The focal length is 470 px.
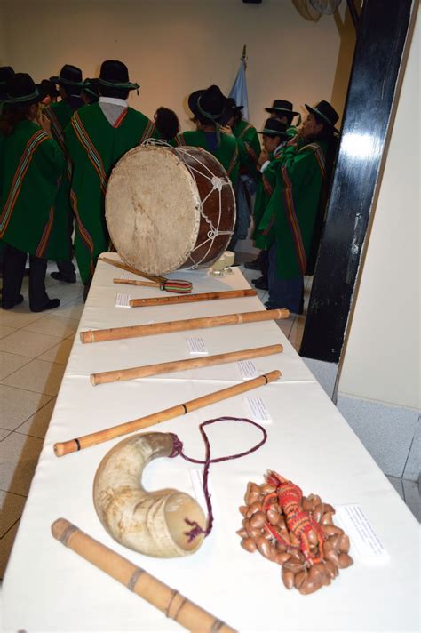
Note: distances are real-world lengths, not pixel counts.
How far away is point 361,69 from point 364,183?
450mm

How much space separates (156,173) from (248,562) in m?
1.62

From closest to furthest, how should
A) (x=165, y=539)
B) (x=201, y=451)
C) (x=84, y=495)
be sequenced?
(x=165, y=539) < (x=84, y=495) < (x=201, y=451)

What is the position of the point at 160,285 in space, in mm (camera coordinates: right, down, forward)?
(-228, -139, 2119)

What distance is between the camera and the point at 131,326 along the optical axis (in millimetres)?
1641

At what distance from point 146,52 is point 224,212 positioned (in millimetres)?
5393

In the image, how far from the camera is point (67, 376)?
1.31 m

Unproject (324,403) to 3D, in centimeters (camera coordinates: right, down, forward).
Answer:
(32, 24, 131)

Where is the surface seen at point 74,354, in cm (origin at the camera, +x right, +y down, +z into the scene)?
(-42, 12, 144)

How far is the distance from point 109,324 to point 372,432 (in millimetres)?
1306

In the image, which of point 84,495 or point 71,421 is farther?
point 71,421

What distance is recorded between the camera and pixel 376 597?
77 centimetres

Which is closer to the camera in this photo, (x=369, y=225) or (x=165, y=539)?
(x=165, y=539)

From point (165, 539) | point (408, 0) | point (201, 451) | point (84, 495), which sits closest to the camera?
point (165, 539)

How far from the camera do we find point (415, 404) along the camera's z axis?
2078 mm

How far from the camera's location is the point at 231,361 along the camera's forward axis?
4.98 ft

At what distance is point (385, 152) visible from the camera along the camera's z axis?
74.0 inches

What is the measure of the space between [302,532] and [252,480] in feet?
0.60

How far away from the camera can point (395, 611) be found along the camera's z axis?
754 mm

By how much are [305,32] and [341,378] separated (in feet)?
16.8

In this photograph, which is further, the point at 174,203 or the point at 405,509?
the point at 174,203

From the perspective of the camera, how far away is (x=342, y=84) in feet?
18.7

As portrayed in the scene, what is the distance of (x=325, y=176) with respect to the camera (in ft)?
12.3
